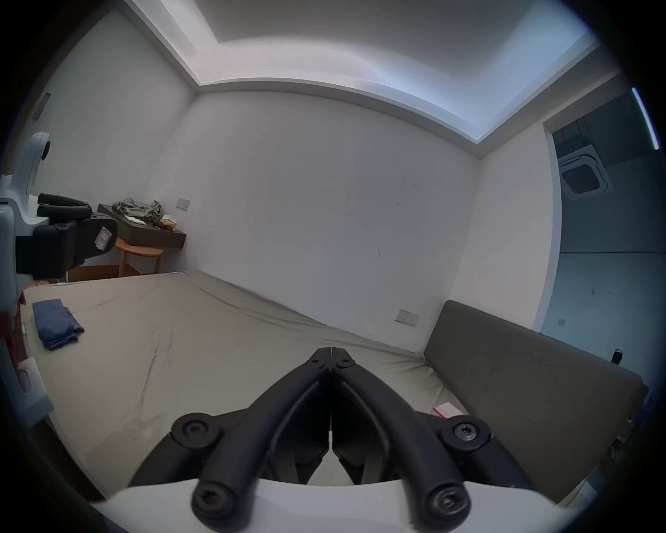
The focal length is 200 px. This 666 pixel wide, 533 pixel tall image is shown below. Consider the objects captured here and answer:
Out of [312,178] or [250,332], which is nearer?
[250,332]

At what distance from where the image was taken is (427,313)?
141.6 cm

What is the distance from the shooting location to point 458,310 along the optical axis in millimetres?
1151

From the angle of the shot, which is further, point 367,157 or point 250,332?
point 367,157

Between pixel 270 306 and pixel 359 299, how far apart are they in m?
0.643

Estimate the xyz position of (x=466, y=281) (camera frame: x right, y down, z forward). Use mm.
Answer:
(992, 110, 1243)

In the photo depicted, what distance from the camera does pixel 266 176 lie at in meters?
1.417

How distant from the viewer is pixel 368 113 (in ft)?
4.501

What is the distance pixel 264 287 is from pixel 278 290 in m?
0.113

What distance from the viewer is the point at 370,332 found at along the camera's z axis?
4.705 ft

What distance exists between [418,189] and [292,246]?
1.077m

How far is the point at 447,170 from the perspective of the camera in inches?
54.02

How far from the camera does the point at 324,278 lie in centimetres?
143.2

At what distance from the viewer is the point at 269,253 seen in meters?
1.438

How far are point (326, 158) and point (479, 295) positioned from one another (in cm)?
149.2

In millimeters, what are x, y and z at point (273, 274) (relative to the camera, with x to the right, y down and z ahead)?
(-454, 59, 1442)

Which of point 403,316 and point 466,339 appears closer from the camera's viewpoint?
point 466,339
